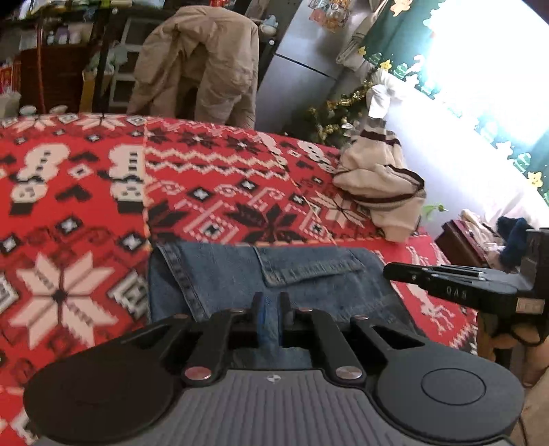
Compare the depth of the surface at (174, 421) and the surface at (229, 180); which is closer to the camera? the surface at (174, 421)
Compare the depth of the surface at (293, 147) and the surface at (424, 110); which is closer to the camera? the surface at (293, 147)
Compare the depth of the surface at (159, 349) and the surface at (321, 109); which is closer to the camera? the surface at (159, 349)
